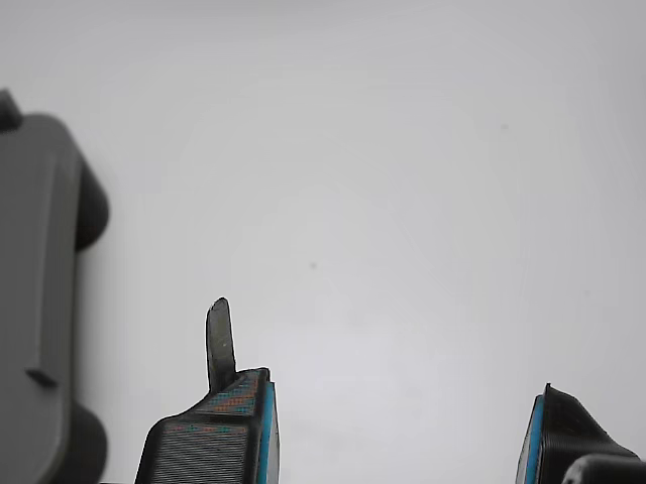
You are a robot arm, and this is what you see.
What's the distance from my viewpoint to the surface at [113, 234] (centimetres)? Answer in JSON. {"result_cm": 32.0}
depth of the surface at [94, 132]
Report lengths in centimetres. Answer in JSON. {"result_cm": 34.7}
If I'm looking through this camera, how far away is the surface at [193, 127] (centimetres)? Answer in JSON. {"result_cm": 34.5}
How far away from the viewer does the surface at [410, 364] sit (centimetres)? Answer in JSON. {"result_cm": 28.6}
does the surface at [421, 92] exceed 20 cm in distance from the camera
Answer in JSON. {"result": true}
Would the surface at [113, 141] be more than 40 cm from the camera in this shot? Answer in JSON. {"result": false}
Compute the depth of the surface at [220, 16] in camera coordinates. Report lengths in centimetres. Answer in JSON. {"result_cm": 38.0}
